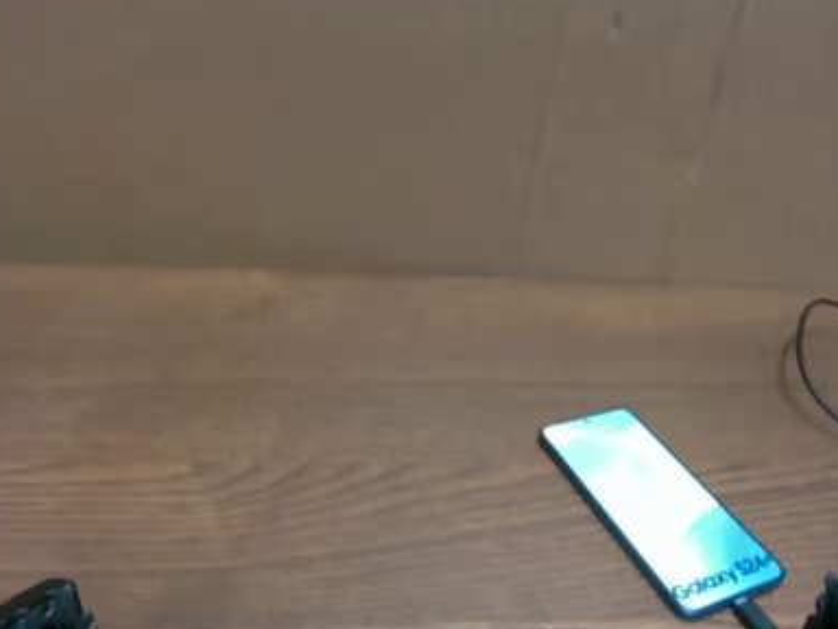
Question: What's the z-distance of the phone @ (660, 507) from the camera? Roughly is fine.
Answer: 43 cm.

Question: How long is the phone @ (660, 507) physically? Roughly is fine.
Answer: 16 cm.

